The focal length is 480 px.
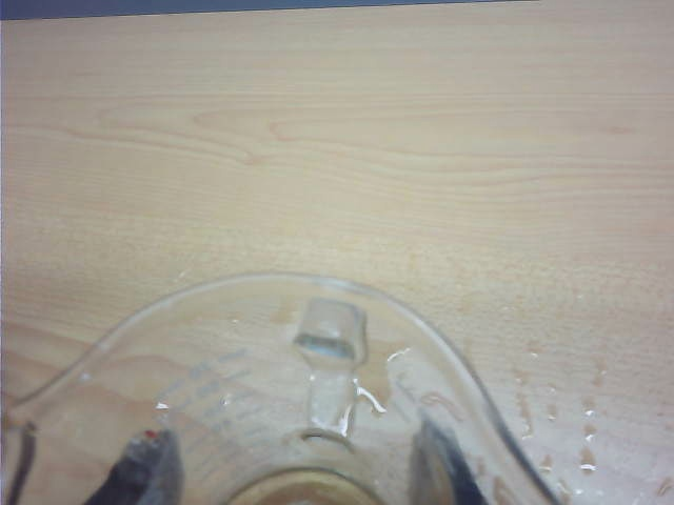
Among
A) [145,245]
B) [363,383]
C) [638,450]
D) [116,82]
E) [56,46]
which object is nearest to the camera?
[638,450]

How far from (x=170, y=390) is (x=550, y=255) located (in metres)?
0.131

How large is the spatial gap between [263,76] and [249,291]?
0.626 ft

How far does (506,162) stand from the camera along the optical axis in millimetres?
210

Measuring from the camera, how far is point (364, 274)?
0.553 ft

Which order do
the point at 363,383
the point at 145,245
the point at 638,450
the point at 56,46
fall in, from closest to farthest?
the point at 638,450 → the point at 363,383 → the point at 145,245 → the point at 56,46

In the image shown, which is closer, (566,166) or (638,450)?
(638,450)

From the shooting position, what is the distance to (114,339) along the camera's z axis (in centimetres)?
15.8

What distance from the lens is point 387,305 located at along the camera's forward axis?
0.514 ft

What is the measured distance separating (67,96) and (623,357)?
346 mm

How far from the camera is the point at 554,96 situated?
0.249m

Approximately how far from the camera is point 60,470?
0.128m

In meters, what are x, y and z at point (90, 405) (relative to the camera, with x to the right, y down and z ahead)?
(-0.074, 0.045, 0.140)

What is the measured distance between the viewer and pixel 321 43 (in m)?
0.343

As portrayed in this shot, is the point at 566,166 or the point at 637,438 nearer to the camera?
the point at 637,438

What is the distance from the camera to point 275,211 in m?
0.201

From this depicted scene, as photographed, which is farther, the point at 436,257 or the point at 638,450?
the point at 436,257

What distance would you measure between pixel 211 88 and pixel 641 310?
264 mm

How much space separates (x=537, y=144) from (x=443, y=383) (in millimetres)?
133

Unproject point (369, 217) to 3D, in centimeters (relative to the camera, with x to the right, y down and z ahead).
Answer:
(1.0, -1.4, 19.2)

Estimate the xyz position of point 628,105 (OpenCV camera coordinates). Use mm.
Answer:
(139, -71, 235)

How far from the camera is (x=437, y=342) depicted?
14.4cm

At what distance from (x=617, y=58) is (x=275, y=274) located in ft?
0.785
